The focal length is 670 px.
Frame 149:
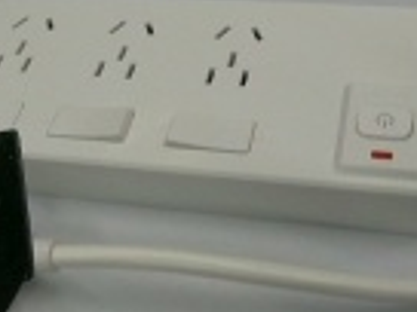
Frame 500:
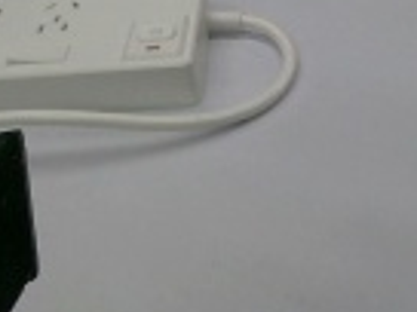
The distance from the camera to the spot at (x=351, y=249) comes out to 10in.
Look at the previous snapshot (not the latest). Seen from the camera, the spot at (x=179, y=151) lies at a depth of 9in.
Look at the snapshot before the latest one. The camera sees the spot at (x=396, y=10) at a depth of 10in.
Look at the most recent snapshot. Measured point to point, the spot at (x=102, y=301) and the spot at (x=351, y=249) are 4in apart.
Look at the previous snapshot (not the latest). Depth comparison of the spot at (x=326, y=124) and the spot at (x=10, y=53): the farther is the spot at (x=10, y=53).
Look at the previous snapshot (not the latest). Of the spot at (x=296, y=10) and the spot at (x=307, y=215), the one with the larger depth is the spot at (x=296, y=10).
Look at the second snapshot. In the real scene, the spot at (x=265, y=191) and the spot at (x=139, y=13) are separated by 5in, point to point.
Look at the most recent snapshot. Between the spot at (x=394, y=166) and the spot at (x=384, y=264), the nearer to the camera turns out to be the spot at (x=384, y=264).
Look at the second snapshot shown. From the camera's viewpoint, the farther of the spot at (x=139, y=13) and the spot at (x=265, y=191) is the spot at (x=139, y=13).
